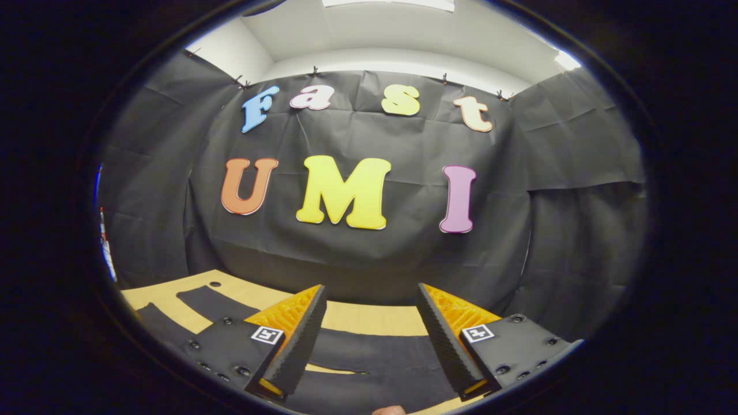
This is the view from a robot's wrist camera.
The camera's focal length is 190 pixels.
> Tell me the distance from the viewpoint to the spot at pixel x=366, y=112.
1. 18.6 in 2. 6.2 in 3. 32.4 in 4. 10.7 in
3
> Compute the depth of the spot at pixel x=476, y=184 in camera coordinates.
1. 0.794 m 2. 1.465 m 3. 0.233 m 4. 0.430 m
1
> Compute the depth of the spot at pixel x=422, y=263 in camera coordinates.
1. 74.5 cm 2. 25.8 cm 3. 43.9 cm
1
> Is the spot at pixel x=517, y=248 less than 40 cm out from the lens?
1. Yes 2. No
2
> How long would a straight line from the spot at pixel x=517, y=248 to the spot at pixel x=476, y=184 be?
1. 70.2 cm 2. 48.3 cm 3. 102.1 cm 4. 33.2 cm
2
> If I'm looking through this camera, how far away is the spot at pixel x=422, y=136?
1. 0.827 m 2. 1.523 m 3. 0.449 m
1
